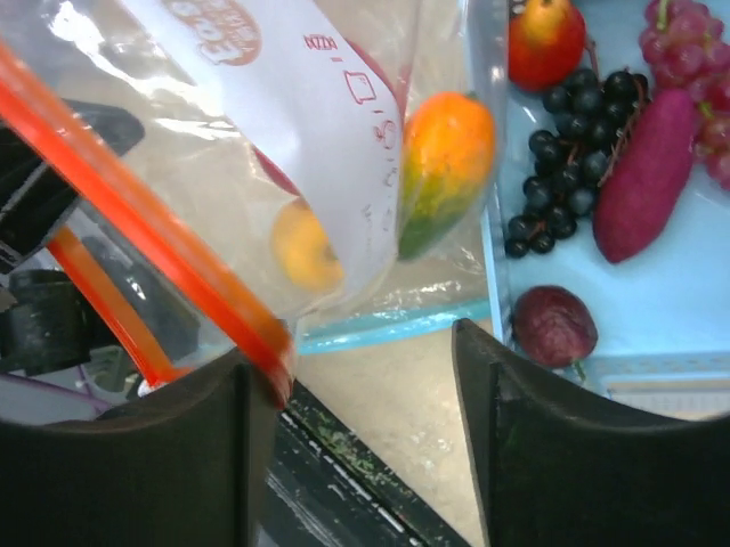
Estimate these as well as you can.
[INFO] the sweet potato near <645, 185> sideways correction (inches; use signs: + is right): +6.9
[INFO] side shift to align with the blue basket near <659, 304> (inches; positive means right): +8.4
[INFO] the blue basket near <659, 304> forward distance from tips along the gripper's pointing direction (inches): 4.3
